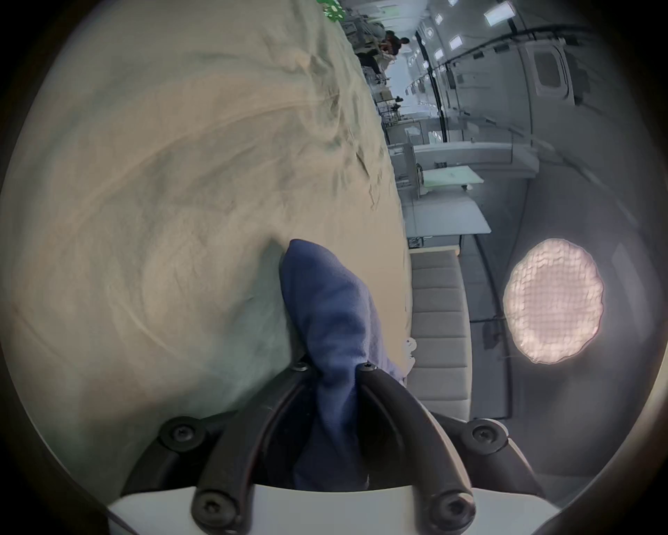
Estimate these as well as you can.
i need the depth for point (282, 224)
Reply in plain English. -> Point (282, 224) sits 156 millimetres from the camera.
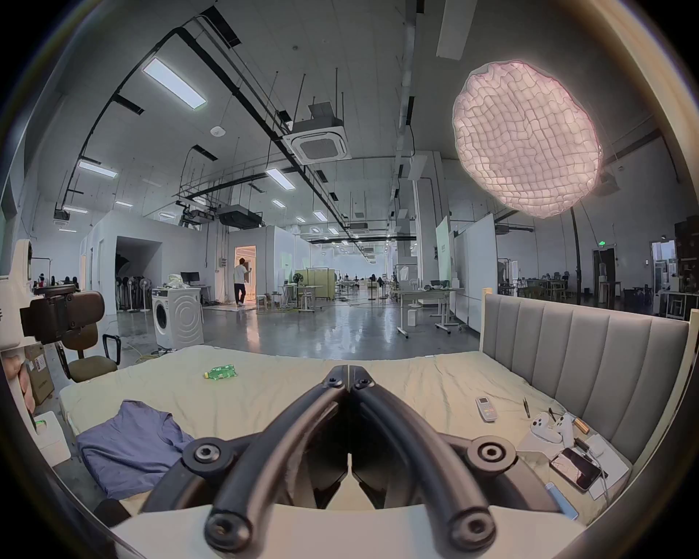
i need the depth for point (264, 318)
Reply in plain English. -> Point (264, 318) sits 5009 millimetres from the camera.
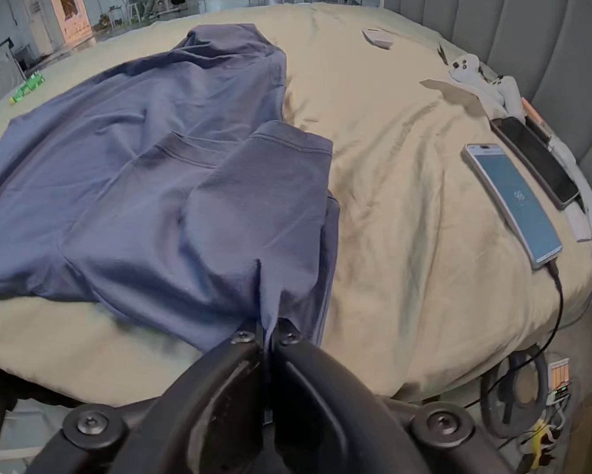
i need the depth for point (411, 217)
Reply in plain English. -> Point (411, 217) sits 186 millimetres from the camera.
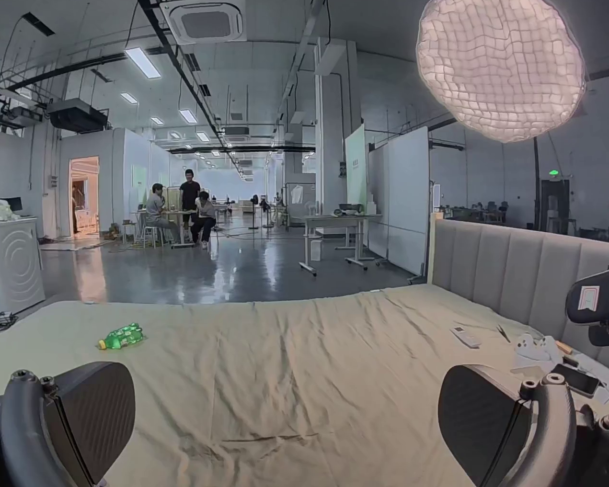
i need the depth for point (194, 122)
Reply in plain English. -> Point (194, 122) sits 6941 millimetres from the camera.
